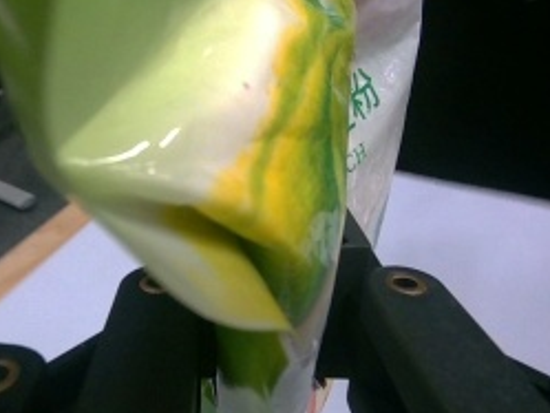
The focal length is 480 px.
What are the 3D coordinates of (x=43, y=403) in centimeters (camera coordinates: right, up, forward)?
(-3.0, -2.5, 5.9)

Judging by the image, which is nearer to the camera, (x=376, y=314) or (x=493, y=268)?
(x=376, y=314)

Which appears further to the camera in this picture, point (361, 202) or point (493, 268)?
point (493, 268)

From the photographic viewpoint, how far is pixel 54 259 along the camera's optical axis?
1.489 feet

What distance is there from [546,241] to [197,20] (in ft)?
1.724

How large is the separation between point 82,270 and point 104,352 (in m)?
0.419

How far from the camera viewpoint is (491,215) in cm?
53.2

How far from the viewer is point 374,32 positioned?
0.102 meters

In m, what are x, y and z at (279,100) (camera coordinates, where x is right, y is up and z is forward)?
(0.000, 0.012, 0.056)

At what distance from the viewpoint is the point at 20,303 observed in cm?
40.8

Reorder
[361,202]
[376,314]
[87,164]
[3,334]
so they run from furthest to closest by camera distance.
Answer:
[3,334], [361,202], [376,314], [87,164]

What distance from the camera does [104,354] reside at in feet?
0.198

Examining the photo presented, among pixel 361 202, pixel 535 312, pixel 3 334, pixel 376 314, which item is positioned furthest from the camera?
pixel 535 312

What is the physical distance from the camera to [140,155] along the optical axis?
0.048 metres

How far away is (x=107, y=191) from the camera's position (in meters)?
0.047

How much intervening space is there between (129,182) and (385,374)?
0.043 m

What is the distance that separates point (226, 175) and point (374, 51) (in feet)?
0.209

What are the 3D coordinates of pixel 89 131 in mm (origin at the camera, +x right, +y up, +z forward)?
(-19, 8, 47)

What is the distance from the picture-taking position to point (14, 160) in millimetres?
1729

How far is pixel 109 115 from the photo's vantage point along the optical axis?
4.8 centimetres

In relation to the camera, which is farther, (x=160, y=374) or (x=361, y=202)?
(x=361, y=202)

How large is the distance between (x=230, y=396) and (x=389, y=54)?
0.076m

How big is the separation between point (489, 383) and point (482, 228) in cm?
49.4
